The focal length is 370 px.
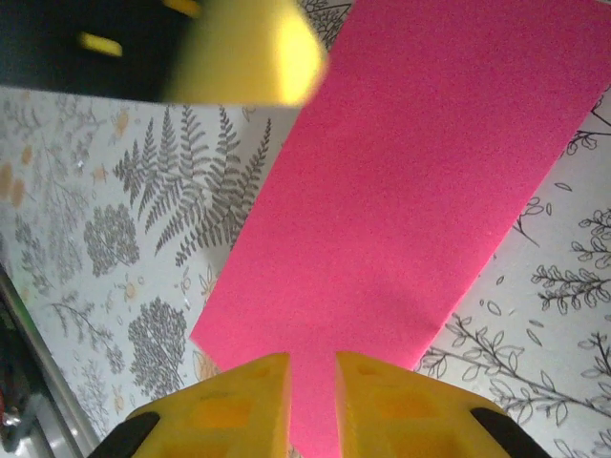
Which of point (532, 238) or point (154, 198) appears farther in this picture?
point (154, 198)

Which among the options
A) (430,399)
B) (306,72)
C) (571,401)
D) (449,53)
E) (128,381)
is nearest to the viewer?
(430,399)

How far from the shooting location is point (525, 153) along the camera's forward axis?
4.81 inches

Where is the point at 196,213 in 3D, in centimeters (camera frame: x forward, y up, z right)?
(21.3, 0.9, -6.4)

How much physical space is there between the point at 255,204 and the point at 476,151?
9.9 cm

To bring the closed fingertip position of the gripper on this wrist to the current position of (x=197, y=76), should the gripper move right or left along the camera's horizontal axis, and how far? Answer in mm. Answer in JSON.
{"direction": "left", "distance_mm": 23}

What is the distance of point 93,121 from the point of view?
0.293 metres

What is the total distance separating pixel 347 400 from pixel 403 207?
3.38 inches

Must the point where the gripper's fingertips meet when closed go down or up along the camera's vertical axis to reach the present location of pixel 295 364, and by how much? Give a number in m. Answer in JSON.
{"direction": "down", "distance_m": 0.024}

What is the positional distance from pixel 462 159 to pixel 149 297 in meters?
0.195

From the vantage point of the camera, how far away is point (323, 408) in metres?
0.155

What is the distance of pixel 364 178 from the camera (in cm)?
15.0

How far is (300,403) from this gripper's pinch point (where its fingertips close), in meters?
0.079

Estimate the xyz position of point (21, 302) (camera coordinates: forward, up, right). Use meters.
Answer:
(0.342, -0.069, -0.266)

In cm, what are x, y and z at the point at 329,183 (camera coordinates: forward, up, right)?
(15.8, 1.9, 0.9)

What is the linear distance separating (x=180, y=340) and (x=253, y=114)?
13.2 centimetres

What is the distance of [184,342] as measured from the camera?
0.687 ft

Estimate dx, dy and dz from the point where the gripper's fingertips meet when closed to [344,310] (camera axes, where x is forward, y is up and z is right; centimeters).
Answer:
(5.9, 0.2, 1.3)

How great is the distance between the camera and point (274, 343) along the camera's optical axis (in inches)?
6.70

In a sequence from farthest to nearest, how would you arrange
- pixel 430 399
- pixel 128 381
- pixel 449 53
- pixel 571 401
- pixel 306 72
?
1. pixel 128 381
2. pixel 449 53
3. pixel 571 401
4. pixel 306 72
5. pixel 430 399

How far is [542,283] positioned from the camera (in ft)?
0.388

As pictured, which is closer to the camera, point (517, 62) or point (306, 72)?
point (306, 72)

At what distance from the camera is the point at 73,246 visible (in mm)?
291

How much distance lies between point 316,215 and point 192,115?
11.5 cm

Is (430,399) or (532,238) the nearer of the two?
(430,399)

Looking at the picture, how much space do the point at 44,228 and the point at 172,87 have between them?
326 mm

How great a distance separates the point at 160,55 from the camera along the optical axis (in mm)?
69
